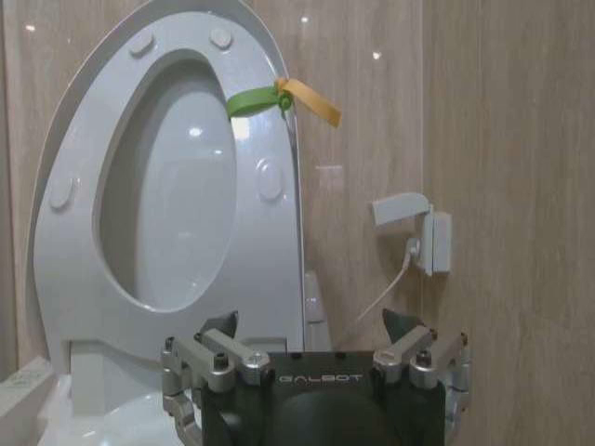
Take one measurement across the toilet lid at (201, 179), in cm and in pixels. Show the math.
Real size ≈ 37.4 cm
Edges: (37, 190), (297, 174)
Size in pixels = sqrt((297 - 37)^2 + (190 - 174)^2) = 260 px
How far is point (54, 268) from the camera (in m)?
0.42
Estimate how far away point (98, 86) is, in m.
0.48
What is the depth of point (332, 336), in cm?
77.7
